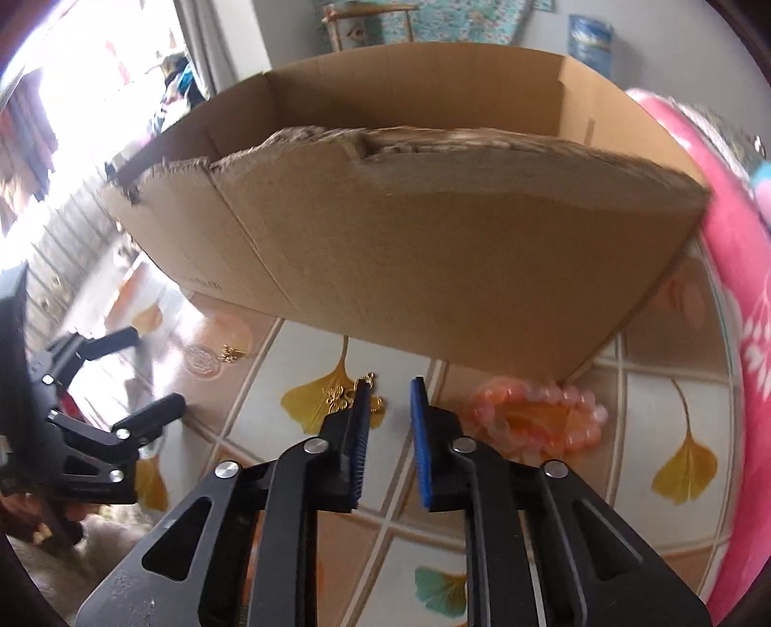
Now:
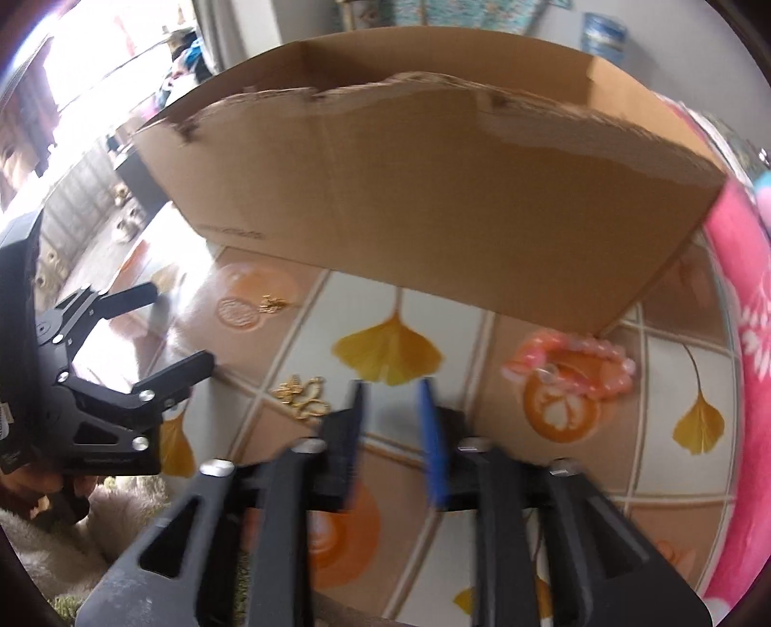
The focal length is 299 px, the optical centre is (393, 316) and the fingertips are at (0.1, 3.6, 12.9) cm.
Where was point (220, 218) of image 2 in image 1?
[182, 268]
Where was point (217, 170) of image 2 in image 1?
[164, 228]
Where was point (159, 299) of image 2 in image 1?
[139, 342]
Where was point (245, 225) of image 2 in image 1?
[202, 276]
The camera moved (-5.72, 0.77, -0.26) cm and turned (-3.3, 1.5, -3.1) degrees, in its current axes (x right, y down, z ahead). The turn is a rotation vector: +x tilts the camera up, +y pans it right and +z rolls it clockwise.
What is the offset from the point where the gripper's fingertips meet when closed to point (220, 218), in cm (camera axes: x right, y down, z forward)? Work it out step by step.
Match in image 1: (182, 268)
Lens distortion: too large to triangulate
Depth ≈ 17.2 cm
Right of the camera ≈ -11.9 cm
Down from the camera ≈ -6.8 cm
Offset = (right, down, depth) - fingertips = (-11.9, -6.8, 17.2) - (0.1, 3.6, 12.9) = (-12.0, -10.4, 4.3) cm
Would closing now pinch that exact spot? no
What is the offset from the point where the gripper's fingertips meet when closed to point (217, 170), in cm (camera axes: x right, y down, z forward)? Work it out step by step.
Match in image 1: (164, 228)
Lens distortion: too large to triangulate
Depth ≈ 12.4 cm
Right of the camera ≈ -9.4 cm
Down from the camera ≈ -7.8 cm
Offset = (right, down, depth) - fingertips = (-9.4, -7.8, 12.4) - (0.1, 3.6, 12.9) = (-9.5, -11.4, -0.5) cm
Would closing now pinch that exact spot? no
